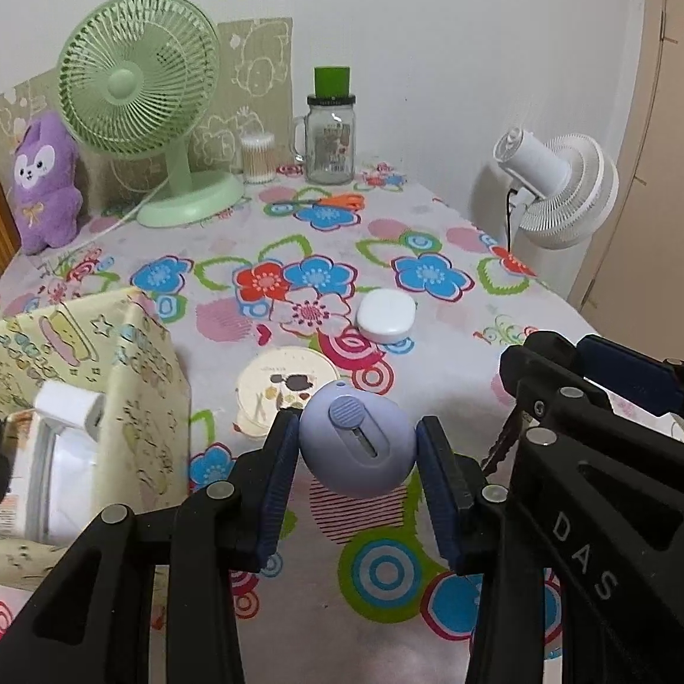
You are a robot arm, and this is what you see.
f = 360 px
To look directly at the white charger at x=67, y=409, should a person facing the camera head-on turn right or left?
(A) right
(B) left
A
If the patterned fabric box at x=147, y=382 must leave the photo by the nearest side, which way does it travel, left or right?
(A) right
(B) left
B
Suppose a depth sensor read the green fan at x=144, y=95 as exactly as far away as the white fan at x=557, y=188, and the reading for the white fan at x=557, y=188 was accurate. Was the reading for the green fan at x=144, y=95 too low or too high?
(A) too low
(B) too high
B
After an up-down flip of the picture, where would the lavender egg-shaped cutter at x=357, y=446 sit relative to the green fan at x=144, y=95: right or left?
(A) left
(B) right
B
Would the centre of the photo get closer to the patterned fabric box at x=147, y=382 if the patterned fabric box at x=147, y=382 were nudged slightly leftward?
(A) no
(B) yes
A
If the white fan at x=557, y=188 had been mistakenly moved to exactly where the green fan at x=144, y=95 is, which way would it need to go back in the image, right or left?
(A) left
(B) right
B
